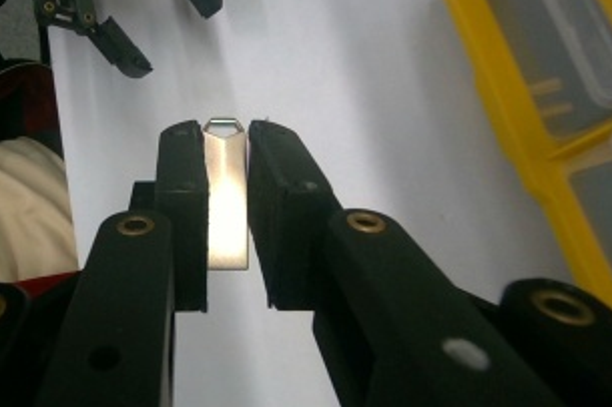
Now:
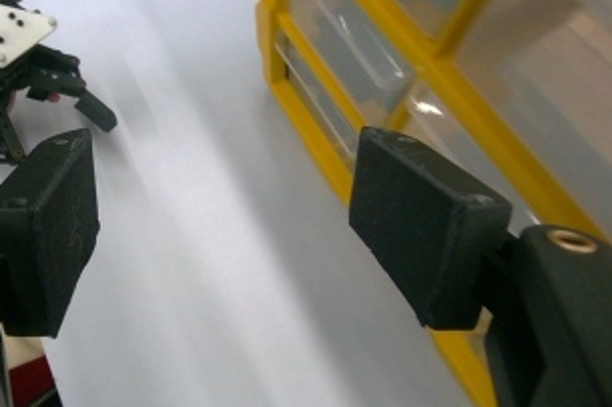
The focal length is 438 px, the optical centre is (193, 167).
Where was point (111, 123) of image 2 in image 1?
[213, 5]
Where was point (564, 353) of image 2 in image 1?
on the gripper
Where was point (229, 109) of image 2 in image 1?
[373, 14]
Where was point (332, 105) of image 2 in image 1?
[590, 11]
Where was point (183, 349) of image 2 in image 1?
[243, 311]
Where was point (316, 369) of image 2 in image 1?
hidden
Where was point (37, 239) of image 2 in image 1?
on the gripper
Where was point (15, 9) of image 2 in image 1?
out of view
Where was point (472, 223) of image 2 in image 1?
on the gripper
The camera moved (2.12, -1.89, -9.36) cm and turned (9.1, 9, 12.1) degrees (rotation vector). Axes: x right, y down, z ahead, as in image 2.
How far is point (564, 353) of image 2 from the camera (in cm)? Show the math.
Same point in image 1: it moves with the camera, so can't triangulate
Depth by eye ~ 5.3 cm
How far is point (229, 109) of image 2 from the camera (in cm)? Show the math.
Same point in image 1: (373, 14)
Lens distortion: small
With the camera's turn undone = (373, 14) rotated by (-9.1, -9, -12.1) degrees = (266, 69)
Parallax in y = 69 - 109 = -40 px
Pixels from centre = 69 - 167 = -98 px
Depth = (focal length * move down - pixels from centre * move ahead) / parallax = (438 * (-1.89) - (-98) * (-9.36)) / (-40) = (-827.82 - 917.28) / (-40) = -1745.1 / (-40) = 43.6 cm
